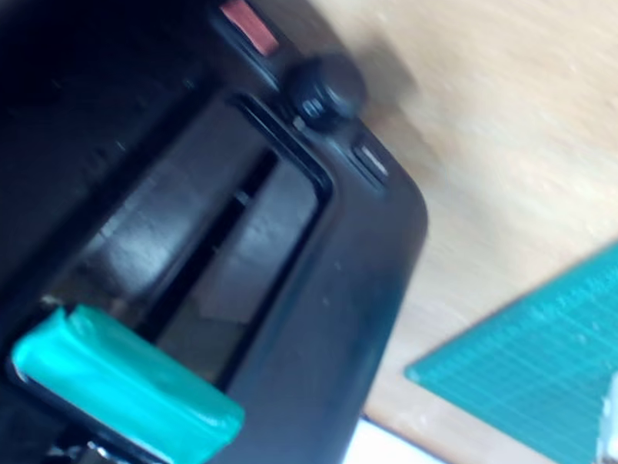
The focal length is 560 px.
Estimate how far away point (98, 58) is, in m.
0.206
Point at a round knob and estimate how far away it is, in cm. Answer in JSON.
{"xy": [325, 86], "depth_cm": 25.6}
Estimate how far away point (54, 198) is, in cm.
17.7
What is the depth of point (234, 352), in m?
0.207
